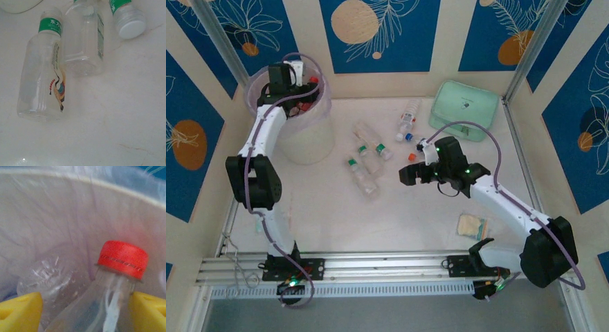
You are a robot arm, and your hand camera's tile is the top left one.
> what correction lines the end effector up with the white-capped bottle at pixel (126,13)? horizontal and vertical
Right: 6.0 centimetres, up: 6.3 centimetres
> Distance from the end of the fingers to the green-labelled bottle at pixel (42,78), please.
About 16.5 centimetres
